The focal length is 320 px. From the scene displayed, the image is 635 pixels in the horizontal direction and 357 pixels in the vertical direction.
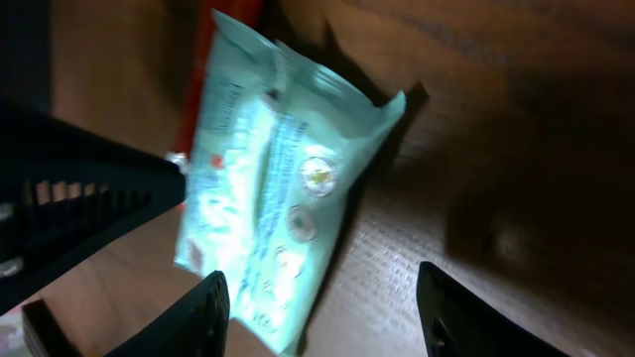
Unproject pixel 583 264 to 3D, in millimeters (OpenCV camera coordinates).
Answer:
(70, 23, 83)

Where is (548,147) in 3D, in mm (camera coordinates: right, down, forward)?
(61, -8, 83)

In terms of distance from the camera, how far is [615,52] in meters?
0.073

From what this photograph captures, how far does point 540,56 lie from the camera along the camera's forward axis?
81 millimetres

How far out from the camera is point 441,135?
0.098m

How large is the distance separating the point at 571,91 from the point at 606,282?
1.92 inches

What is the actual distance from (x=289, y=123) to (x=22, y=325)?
1.742 feet

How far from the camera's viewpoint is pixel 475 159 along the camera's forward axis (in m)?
0.094

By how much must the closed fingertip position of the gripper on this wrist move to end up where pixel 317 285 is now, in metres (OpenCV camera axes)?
(0.001, 0.004, 0.022)

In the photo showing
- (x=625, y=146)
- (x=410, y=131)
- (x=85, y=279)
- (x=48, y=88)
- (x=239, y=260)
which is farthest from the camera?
(x=85, y=279)

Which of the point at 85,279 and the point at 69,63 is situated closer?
the point at 69,63

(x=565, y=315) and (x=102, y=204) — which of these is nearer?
(x=565, y=315)

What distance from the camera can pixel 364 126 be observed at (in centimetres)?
9.4

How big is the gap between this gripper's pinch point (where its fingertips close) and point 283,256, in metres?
0.023

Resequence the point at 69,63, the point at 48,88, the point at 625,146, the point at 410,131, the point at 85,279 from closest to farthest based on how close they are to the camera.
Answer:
the point at 625,146, the point at 410,131, the point at 69,63, the point at 48,88, the point at 85,279

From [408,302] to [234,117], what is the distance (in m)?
0.089

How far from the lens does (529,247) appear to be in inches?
3.50

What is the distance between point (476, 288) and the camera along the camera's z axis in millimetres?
99

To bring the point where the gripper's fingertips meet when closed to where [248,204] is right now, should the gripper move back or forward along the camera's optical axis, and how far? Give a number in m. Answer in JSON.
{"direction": "forward", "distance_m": 0.021}

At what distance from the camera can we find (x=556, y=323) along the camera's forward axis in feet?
0.289

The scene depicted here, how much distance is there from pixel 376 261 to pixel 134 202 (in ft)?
0.318

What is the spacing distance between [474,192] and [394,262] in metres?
0.037

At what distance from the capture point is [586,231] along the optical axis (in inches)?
3.20

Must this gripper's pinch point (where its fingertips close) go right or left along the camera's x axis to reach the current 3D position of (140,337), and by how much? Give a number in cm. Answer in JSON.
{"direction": "left", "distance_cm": 3.3}

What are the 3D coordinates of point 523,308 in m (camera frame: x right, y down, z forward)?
(0.060, 0.038, 0.092)

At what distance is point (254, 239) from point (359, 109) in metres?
0.060
